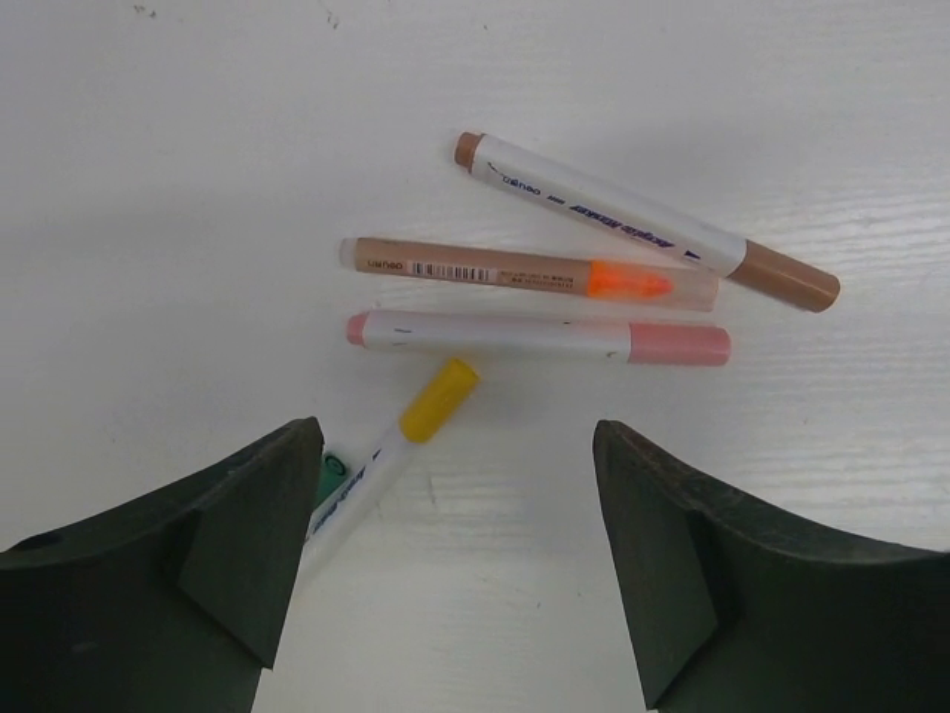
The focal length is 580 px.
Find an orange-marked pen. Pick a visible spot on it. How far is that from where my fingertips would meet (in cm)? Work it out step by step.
Where the fingertips would meet: pixel (456, 428), depth: about 14.9 cm
Orange-marked pen: pixel (677, 288), depth: about 17.9 cm
Forward = object depth - fingertip depth = 17.9 - 14.9 = 3.0 cm
Right of the fingertips: about 6.7 cm
Down from the fingertips: about -4.0 cm
Distance = sqrt(forward^2 + right^2 + down^2) = sqrt(3.0^2 + 6.7^2 + (-4.0)^2) = 8.4 cm
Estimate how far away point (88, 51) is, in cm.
19.1
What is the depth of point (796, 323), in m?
0.181
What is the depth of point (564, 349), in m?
0.185
